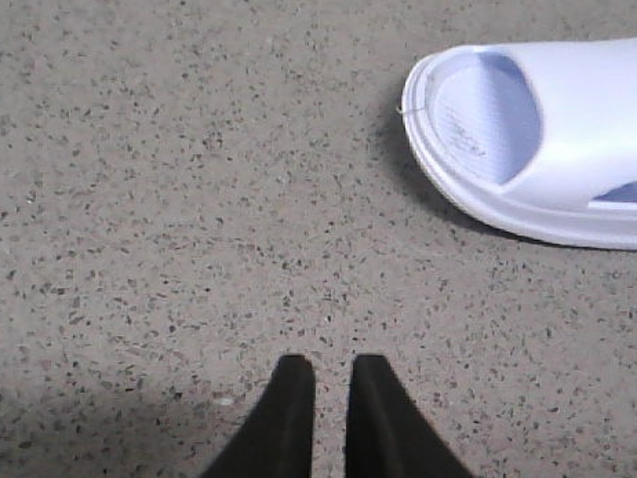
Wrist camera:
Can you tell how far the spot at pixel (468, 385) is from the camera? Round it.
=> About 24 cm.
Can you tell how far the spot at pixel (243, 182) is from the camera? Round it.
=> About 26 cm.
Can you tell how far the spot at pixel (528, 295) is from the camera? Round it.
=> About 27 cm.
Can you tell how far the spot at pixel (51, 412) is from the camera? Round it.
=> About 20 cm.
